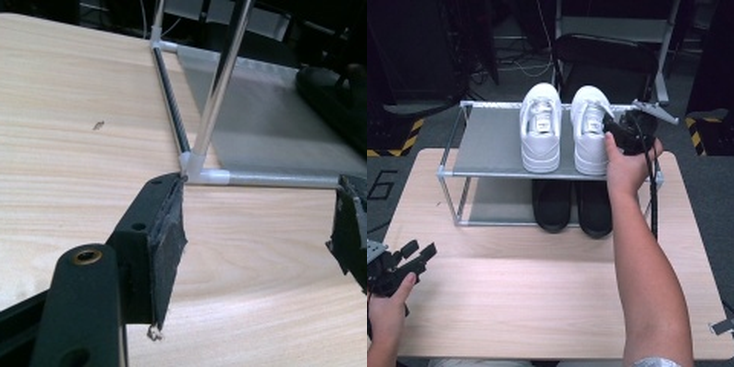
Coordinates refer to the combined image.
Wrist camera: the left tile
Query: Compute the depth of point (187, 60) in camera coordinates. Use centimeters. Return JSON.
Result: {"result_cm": 42.1}
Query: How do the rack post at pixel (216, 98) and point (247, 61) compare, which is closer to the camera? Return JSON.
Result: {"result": "rack post at pixel (216, 98)"}
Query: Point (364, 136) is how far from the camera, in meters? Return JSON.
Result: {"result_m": 0.321}
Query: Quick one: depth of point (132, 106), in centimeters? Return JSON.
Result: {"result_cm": 31.9}
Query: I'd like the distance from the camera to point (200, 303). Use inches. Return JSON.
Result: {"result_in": 7.2}
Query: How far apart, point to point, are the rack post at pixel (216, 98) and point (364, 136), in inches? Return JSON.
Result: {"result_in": 8.0}
